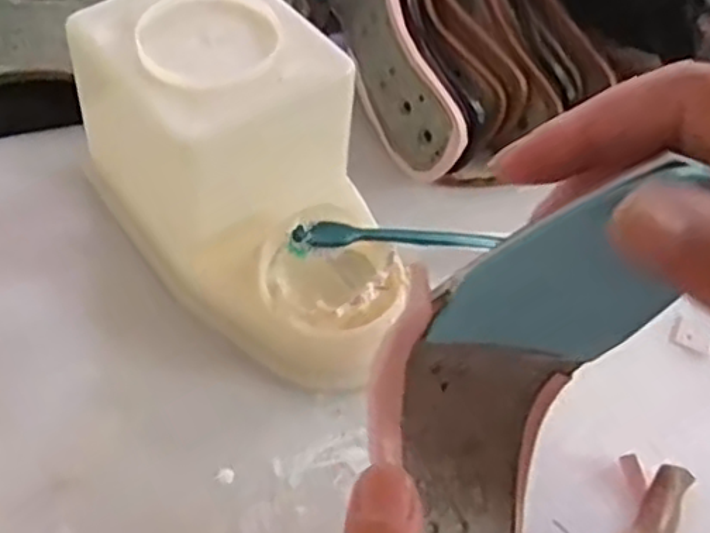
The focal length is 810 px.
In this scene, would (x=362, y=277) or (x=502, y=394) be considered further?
(x=362, y=277)

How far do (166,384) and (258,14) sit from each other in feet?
0.595

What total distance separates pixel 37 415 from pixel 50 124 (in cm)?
18.6

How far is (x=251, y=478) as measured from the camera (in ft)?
1.176

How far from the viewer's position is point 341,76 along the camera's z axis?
36.6cm

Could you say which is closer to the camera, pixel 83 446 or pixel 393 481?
pixel 393 481

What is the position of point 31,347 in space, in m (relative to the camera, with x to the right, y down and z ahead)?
(-0.160, 0.040, 0.386)

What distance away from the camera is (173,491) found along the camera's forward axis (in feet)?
1.158

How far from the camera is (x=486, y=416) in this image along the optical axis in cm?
25.7

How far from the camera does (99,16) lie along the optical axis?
14.27 inches

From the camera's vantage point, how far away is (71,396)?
14.74 inches

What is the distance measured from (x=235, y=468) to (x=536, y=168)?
208mm

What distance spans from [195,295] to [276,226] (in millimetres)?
55

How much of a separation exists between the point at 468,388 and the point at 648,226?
0.084m

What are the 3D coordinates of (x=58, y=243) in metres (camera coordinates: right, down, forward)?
(-0.160, -0.013, 0.419)

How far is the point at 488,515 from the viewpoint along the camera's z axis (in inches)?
9.84

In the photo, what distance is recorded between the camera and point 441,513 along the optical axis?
0.240 metres

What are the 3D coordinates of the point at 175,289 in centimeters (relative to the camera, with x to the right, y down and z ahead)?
(-9.3, 1.2, 40.7)

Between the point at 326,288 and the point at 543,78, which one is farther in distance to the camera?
the point at 543,78

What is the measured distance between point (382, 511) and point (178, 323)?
21.2 cm

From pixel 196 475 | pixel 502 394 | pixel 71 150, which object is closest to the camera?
pixel 502 394

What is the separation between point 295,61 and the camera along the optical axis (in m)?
0.362

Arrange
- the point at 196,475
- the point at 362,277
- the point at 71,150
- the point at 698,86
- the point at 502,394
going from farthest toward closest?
the point at 71,150
the point at 362,277
the point at 196,475
the point at 502,394
the point at 698,86
